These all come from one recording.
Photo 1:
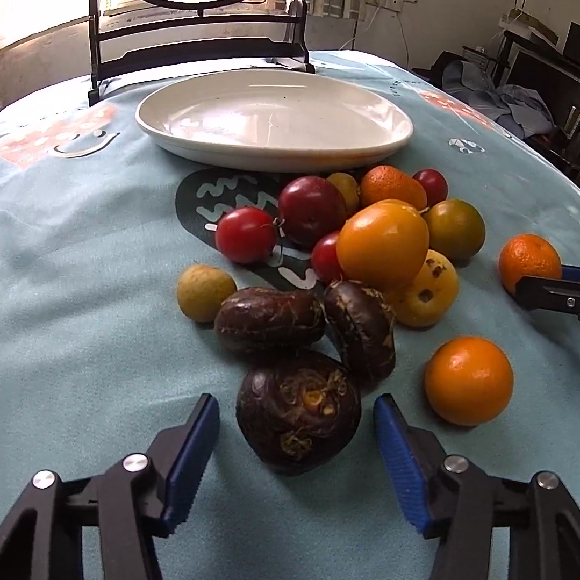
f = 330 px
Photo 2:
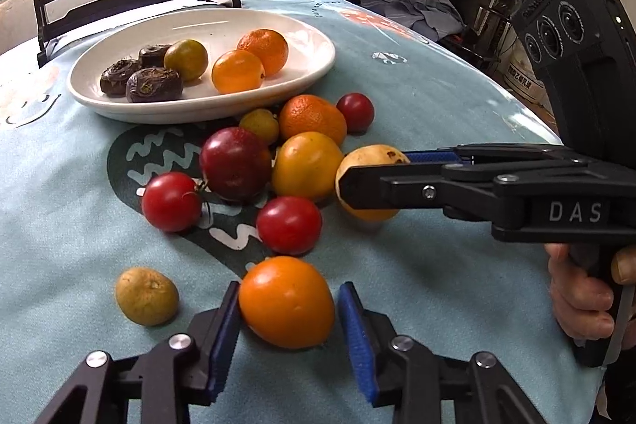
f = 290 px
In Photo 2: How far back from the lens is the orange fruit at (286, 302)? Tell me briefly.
Looks like 97 mm.

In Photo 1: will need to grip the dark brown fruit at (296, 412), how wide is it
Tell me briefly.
Just about 43 mm.

